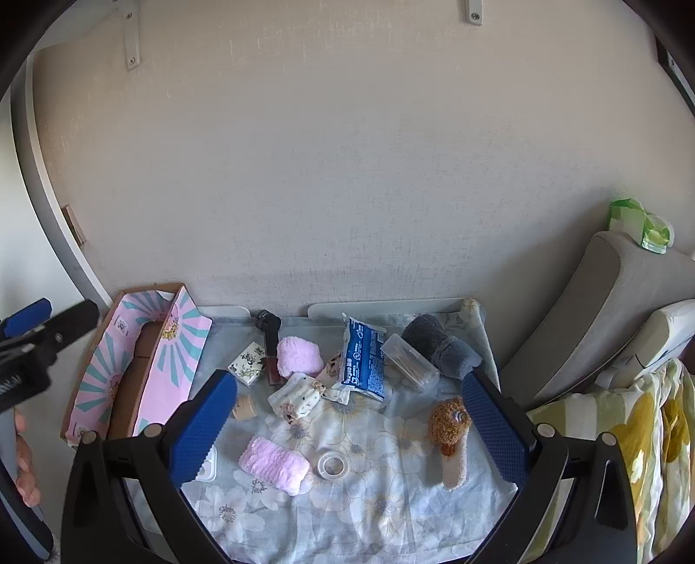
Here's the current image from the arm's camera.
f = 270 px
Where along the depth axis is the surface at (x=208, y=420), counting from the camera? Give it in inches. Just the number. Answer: 3.1
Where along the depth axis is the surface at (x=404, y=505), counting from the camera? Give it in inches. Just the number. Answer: 9.5
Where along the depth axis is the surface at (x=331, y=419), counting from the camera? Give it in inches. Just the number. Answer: 13.3
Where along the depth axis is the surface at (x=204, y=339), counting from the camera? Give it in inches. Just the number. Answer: 16.7
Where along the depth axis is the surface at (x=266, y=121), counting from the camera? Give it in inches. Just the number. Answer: 8.8
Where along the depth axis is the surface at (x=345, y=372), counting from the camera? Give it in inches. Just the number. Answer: 13.1
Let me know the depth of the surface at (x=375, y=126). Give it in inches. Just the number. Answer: 9.3
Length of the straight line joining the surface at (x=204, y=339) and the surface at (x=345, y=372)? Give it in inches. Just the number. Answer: 10.6
